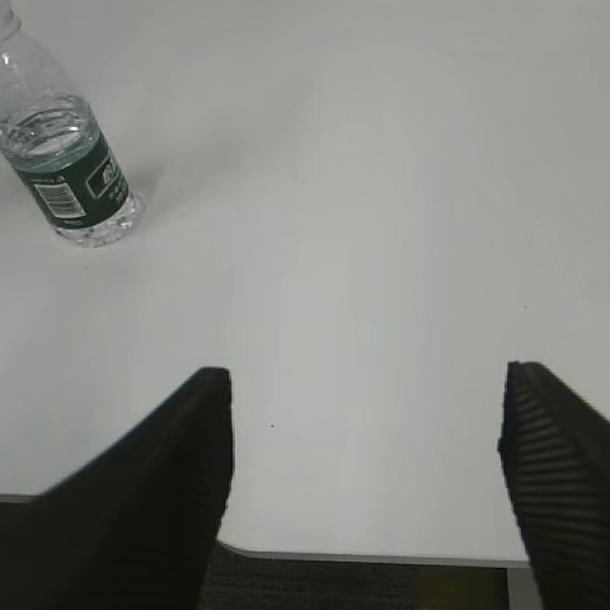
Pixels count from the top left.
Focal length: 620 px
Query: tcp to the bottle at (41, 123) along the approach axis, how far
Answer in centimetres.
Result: 28.5 cm in the pointing direction.
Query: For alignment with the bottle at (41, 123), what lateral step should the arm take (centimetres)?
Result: Close to 19.0 cm to the left.
